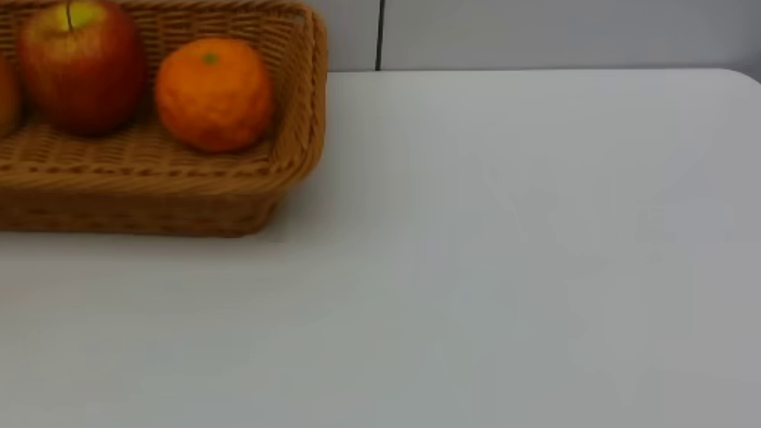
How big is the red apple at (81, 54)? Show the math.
Physical size ≈ 8.4 cm
Opposite edges: (68, 0), (101, 133)
Size in pixels = √((101 − 68)² + (133 − 0)²) = 137 px
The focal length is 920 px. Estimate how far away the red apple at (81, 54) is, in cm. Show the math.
Distance from the camera = focal length × physical size / size in pixels = 920 × 8.4 / 137 = 56.4 cm
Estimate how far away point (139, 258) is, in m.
0.551
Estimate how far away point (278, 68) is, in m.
0.639
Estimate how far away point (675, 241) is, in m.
0.566
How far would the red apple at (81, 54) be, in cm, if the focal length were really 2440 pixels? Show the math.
Distance from the camera = focal length × physical size / size in pixels = 2440 × 8.4 / 137 = 149.6 cm
